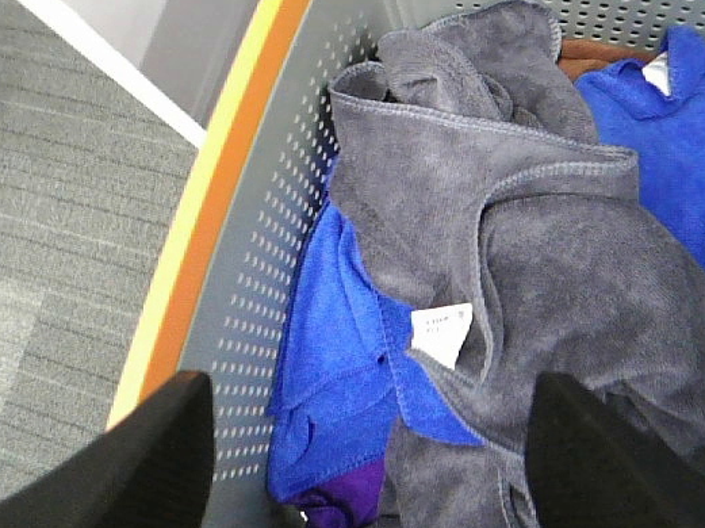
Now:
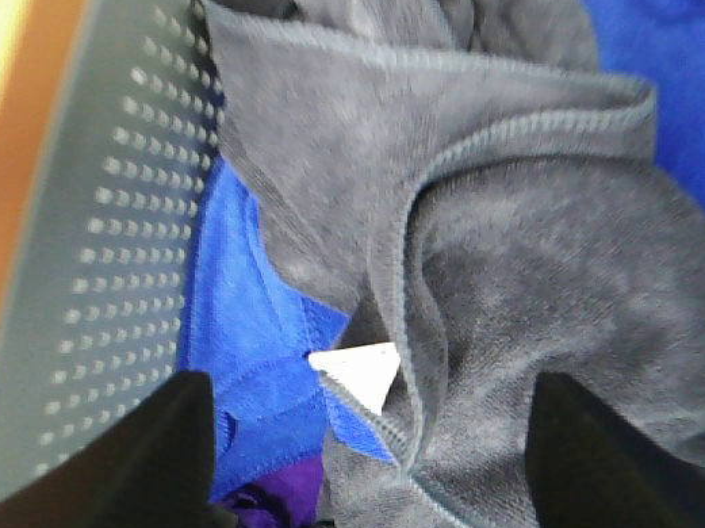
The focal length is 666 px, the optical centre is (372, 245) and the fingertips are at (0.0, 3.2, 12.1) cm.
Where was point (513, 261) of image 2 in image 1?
[544, 268]
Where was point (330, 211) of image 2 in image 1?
[418, 228]
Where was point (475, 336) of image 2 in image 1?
[518, 319]
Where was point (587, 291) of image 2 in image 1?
[597, 288]
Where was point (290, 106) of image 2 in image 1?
[392, 157]
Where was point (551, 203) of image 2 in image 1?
[570, 226]
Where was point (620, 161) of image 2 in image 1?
[616, 200]
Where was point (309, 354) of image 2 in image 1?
[384, 356]
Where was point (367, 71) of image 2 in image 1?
[447, 132]
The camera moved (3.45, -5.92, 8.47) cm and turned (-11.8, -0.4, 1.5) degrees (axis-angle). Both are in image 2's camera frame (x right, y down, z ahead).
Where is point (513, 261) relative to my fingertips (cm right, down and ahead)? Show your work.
In image 1: (544, 268)
Lens distortion: small
With the camera's turn undone = (544, 268) rotated by (11.8, 0.4, -1.5) degrees = (550, 125)
Parallax in y = 125 - 261 = -136 px
Pixels from centre = 125 - 245 = -120 px
Depth = (focal length * move down - pixels from centre * move ahead) / parallax = (666 * (-5.92) - (-120) * 8.47) / (-136) = (-3942.72 - (-1016.4)) / (-136) = -2926.32 / (-136) = 21.5 cm
Right of the camera = (x - centre x) * depth / focal length = (513 - 372) * 21.5 / 666 = 4.6 cm
Down from the camera = (y - centre y) * depth / focal length = (261 - 245) * 21.5 / 666 = 0.5 cm
Offset = (right, down, depth) - fingertips = (4.6, 0.5, 21.5) - (0.0, 3.2, 12.1) = (4.6, -2.7, 9.4) cm
Would closing now pinch that exact spot? no
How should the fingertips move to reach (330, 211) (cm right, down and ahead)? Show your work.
In image 1: (418, 228)
Lens distortion: small
With the camera's turn undone = (418, 228) rotated by (11.8, 0.4, -1.5) degrees = (422, 87)
Parallax in y = 87 - 211 = -124 px
Pixels from centre = 87 - 245 = -158 px
Depth = (focal length * move down - pixels from centre * move ahead) / parallax = (666 * (-5.92) - (-158) * 8.47) / (-124) = (-3942.72 - (-1338.26)) / (-124) = -2604.46 / (-124) = 21.0 cm
Right of the camera = (x - centre x) * depth / focal length = (330 - 372) * 21.0 / 666 = -1.3 cm
Down from the camera = (y - centre y) * depth / focal length = (211 - 245) * 21.0 / 666 = -1.1 cm
Offset = (right, down, depth) - fingertips = (-1.3, -1.1, 21.0) - (0.0, 3.2, 12.1) = (-1.3, -4.3, 8.9) cm
Would closing now pinch that exact spot? no
